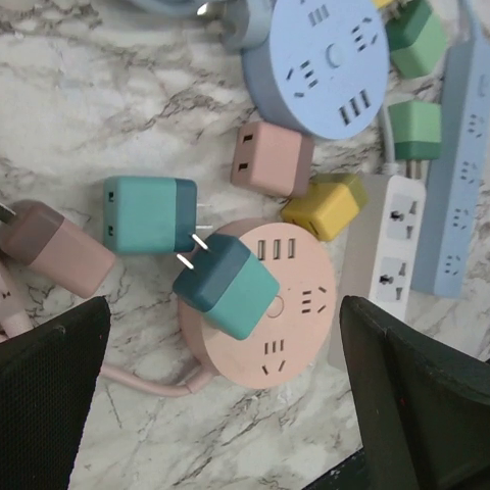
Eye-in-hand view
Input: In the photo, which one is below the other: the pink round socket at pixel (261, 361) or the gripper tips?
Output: The pink round socket at pixel (261, 361)
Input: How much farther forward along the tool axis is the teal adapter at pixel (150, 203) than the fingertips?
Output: Approx. 8.5 cm
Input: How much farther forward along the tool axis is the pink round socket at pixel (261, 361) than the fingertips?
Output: Approx. 4.5 cm
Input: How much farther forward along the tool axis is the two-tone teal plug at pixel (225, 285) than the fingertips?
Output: Approx. 5.0 cm
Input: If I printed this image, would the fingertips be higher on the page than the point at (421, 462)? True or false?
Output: True
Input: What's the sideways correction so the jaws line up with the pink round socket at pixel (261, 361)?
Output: 1.8 cm to the right
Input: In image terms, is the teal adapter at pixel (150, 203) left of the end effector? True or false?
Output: True
